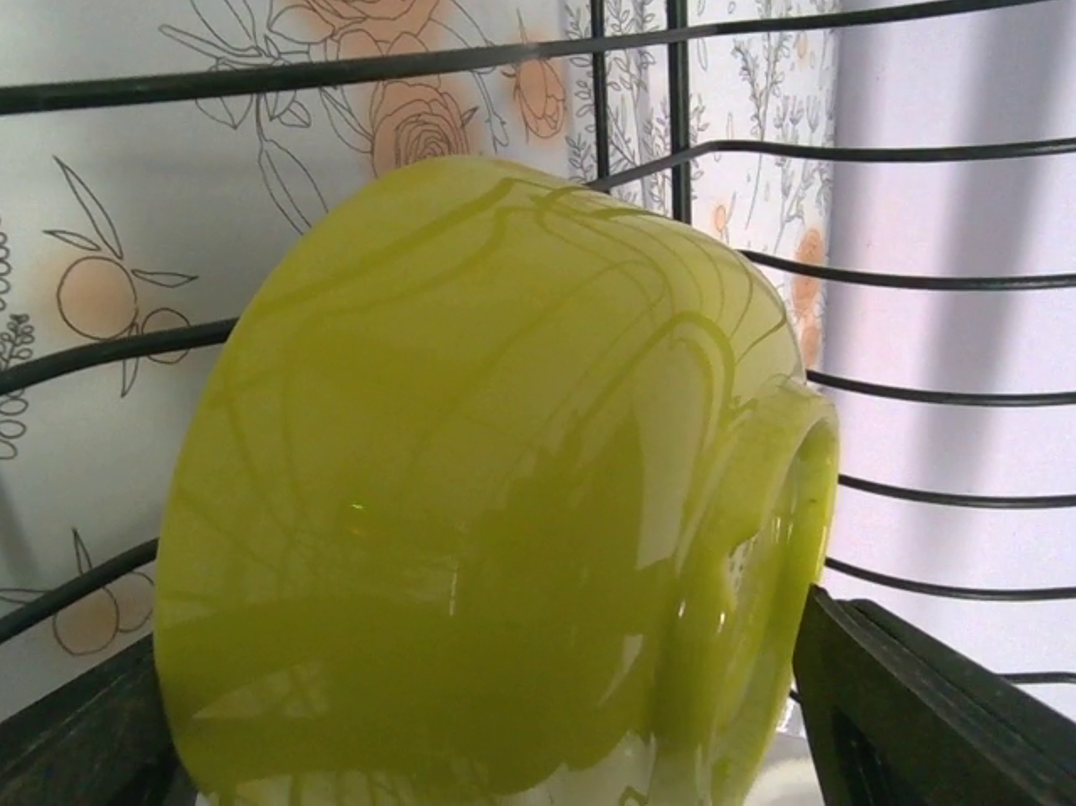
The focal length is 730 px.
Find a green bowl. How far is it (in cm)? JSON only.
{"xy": [479, 487], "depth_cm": 7.0}
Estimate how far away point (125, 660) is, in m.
0.078
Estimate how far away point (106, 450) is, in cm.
10.4
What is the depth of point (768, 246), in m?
0.284
